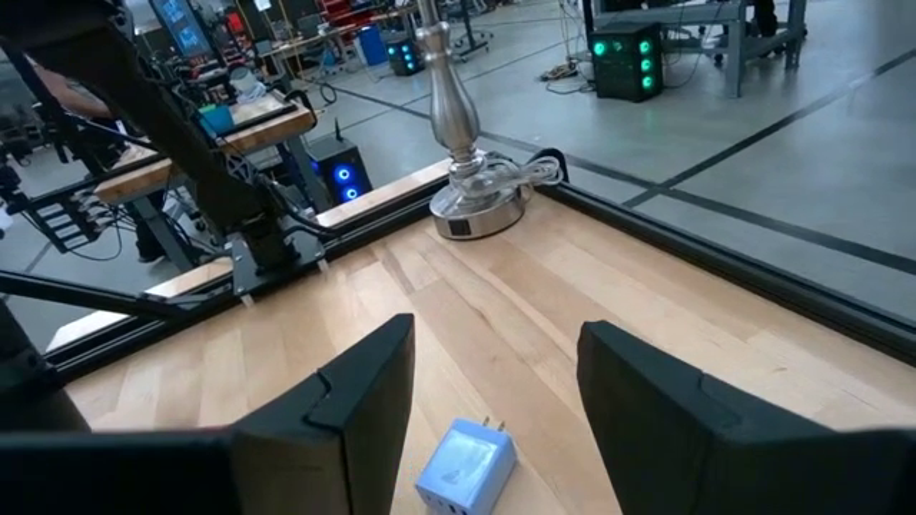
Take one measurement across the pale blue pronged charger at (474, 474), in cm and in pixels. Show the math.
Real size: about 5.0 cm
Edge pixels: (434, 454), (503, 488)
Apparent size = sqrt((503 - 434)^2 + (488 - 454)^2) = 77 px
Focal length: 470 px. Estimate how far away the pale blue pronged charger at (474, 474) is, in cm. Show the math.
Depth = focal length * real size / apparent size = 470 * 5.0 / 77 = 30.5 cm
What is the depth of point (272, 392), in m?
0.449
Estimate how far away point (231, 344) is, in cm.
54.2
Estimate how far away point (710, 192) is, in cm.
211.5
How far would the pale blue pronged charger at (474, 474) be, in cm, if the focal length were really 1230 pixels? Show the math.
Depth = focal length * real size / apparent size = 1230 * 5.0 / 77 = 79.9 cm
